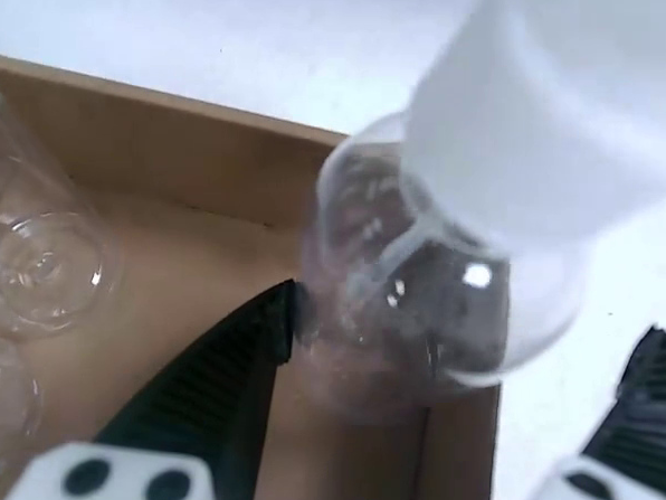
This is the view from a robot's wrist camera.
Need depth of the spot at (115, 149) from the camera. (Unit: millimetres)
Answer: ~164 mm
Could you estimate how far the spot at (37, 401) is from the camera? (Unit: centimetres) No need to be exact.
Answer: ~16 cm
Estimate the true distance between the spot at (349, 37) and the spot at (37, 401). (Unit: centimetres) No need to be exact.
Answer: ~19 cm
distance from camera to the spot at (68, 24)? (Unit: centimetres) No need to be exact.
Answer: ~22 cm
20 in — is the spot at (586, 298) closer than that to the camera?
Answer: yep
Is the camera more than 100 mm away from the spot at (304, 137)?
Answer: yep
